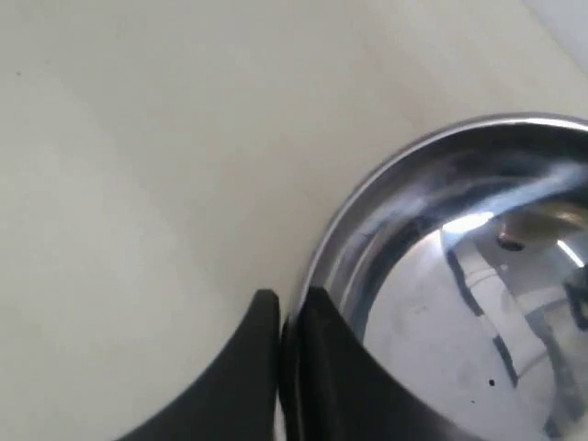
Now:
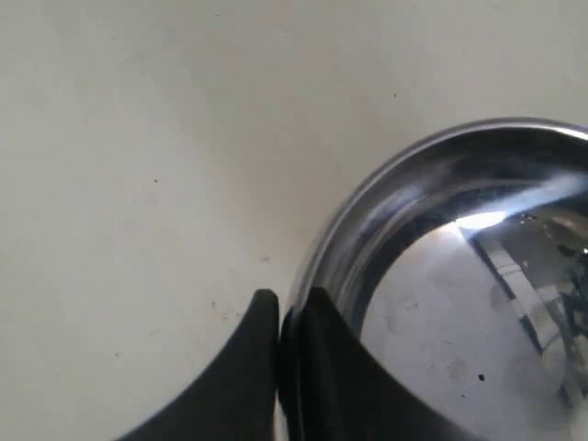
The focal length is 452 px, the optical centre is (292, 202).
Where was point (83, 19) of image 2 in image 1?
out of view
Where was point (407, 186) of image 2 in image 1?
moved
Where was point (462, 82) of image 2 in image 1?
[112, 67]
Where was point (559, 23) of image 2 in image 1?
[238, 16]
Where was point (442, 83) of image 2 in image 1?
[85, 66]
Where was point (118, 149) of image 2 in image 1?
out of view
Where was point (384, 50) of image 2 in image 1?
[14, 21]
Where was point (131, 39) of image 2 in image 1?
out of view
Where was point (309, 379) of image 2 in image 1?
on the gripper
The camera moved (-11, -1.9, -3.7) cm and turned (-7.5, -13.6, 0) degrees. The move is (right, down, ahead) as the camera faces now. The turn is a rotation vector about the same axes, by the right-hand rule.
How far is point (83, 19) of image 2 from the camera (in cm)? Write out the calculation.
Same point in image 1: out of view, so can't triangulate
Depth ≈ 22.9 cm
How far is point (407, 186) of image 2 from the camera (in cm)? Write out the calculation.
Same point in image 1: it moved, so can't triangulate
Depth ≈ 14.2 cm
